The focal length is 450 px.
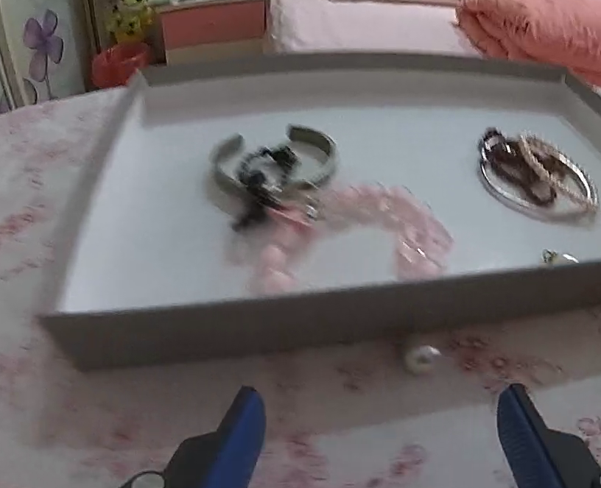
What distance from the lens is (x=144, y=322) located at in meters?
0.141

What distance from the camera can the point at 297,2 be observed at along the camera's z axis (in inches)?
60.57

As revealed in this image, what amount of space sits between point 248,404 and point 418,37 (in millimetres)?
1411

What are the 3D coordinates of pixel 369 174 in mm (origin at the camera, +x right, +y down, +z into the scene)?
(36, -38, 241)

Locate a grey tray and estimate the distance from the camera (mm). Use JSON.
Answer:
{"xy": [385, 312], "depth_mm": 151}

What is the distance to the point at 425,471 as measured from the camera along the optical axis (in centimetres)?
12.9

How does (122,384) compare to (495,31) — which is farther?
(495,31)

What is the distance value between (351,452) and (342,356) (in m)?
0.037

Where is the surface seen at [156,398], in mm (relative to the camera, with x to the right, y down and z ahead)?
(-54, 54, 152)

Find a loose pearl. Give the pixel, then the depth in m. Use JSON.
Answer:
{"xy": [422, 358], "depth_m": 0.153}

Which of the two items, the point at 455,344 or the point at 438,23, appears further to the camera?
the point at 438,23

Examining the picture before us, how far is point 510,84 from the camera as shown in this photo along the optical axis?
1.006 ft

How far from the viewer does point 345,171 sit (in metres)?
0.243

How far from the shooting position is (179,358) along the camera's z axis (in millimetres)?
159

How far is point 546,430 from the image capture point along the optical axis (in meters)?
0.081

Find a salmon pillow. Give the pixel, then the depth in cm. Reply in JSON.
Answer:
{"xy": [584, 32], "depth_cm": 93.7}

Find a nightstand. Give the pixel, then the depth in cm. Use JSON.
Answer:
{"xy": [216, 18], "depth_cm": 169.6}

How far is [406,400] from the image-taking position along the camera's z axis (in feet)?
0.485

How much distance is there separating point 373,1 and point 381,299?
1730 mm

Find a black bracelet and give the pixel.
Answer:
[275,161]

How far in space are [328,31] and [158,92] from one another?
1.160 metres

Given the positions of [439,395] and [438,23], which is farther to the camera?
[438,23]

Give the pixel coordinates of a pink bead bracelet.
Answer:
[385, 238]
